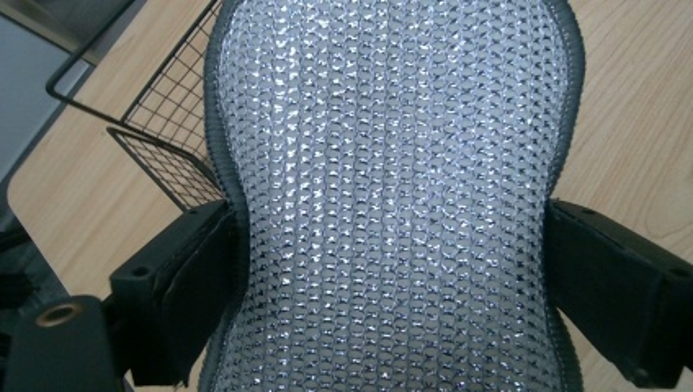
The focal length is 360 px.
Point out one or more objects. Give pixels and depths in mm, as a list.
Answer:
- basket [167, 123]: 316 mm

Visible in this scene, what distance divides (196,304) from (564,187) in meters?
0.220

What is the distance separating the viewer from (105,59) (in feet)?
1.208

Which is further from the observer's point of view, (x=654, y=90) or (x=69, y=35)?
(x=69, y=35)

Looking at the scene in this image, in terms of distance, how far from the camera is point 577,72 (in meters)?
0.082

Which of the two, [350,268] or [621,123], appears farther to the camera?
[621,123]

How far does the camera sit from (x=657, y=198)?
7.85 inches

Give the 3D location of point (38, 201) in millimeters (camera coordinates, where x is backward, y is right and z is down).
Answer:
(-353, -310, 5)

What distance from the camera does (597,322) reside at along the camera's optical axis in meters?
0.070

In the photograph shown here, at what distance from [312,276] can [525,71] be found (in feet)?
0.216

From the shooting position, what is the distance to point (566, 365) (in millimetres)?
80

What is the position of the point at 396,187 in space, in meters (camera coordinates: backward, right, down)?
(-0.078, 0.011, -0.002)

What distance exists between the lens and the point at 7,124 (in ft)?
3.592

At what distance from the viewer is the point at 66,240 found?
1.084ft

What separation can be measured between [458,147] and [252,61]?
5.0cm

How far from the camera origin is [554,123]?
0.263 ft

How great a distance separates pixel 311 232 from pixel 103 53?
1450mm
